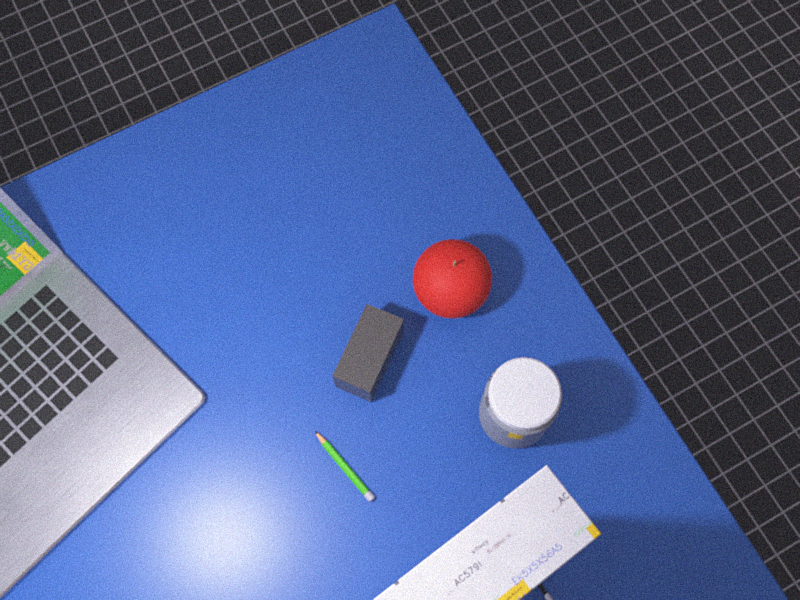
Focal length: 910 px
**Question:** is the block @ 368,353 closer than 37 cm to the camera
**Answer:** No.

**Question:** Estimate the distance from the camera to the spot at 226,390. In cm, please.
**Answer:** 89.5 cm.

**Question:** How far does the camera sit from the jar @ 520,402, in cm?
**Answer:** 79.3 cm.

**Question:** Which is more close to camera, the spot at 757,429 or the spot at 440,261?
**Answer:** The spot at 440,261.

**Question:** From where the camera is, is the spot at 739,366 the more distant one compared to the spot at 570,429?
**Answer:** Yes.

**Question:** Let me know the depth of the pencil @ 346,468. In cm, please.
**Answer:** 86.3 cm.

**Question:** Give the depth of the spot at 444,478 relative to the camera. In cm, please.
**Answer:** 86.6 cm.

